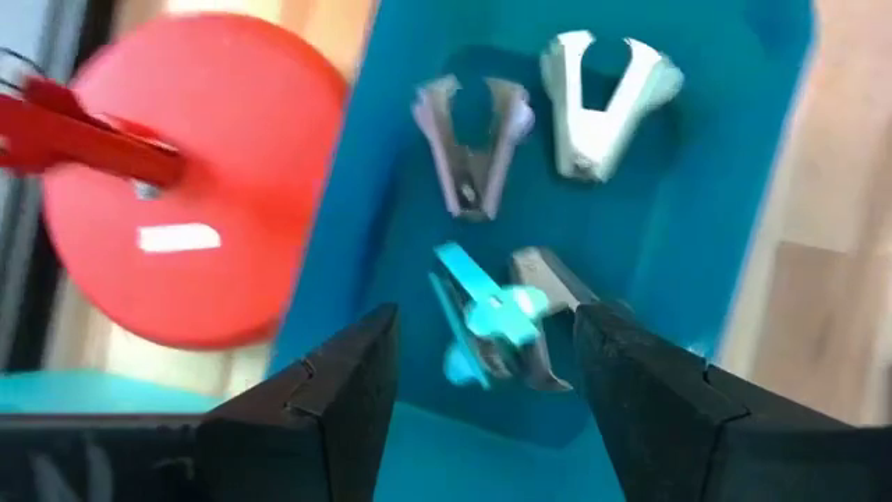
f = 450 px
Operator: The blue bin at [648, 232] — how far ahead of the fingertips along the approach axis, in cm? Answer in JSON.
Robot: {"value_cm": 8.6}
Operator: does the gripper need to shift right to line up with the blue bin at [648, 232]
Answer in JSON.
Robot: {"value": true}
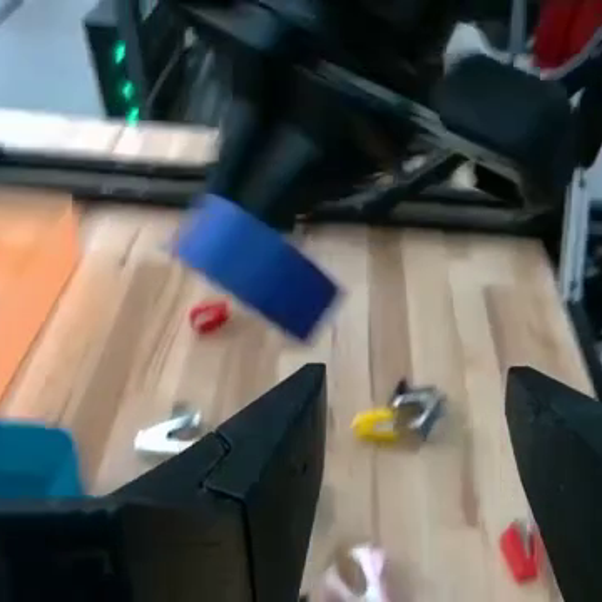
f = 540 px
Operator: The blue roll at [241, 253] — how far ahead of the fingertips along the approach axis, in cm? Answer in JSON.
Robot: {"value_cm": 7.6}
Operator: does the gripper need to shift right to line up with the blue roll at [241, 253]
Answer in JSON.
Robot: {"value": false}
